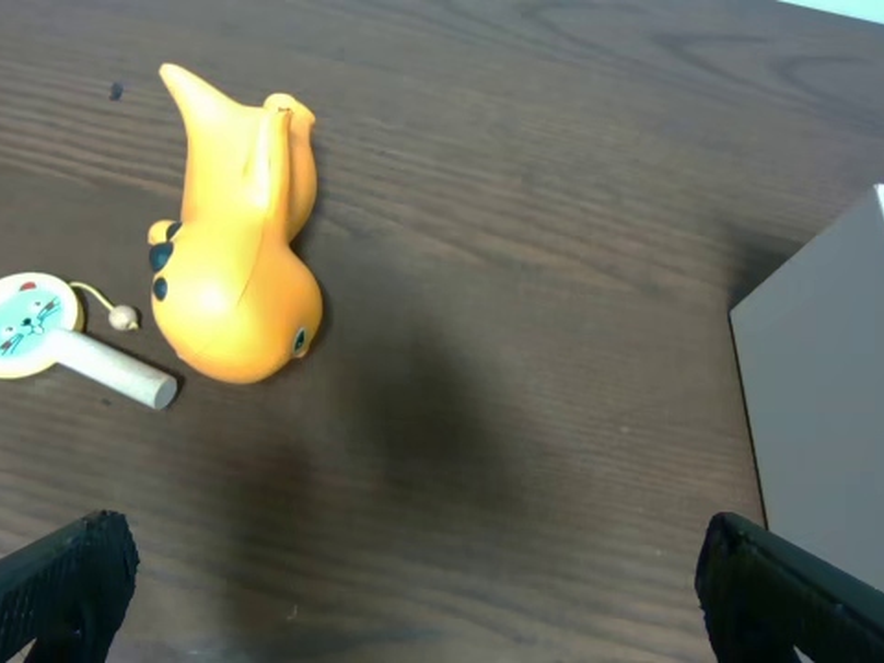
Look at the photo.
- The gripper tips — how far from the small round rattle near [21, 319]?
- roughly 23.9 cm
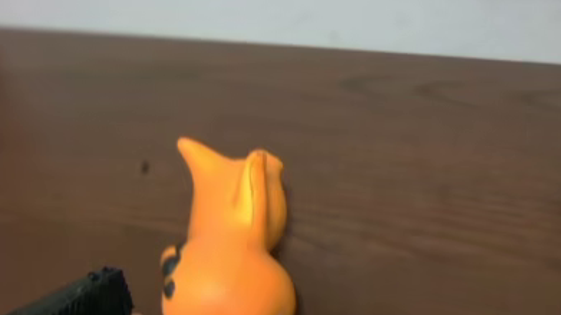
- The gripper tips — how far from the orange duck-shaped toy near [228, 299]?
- roughly 14.2 cm
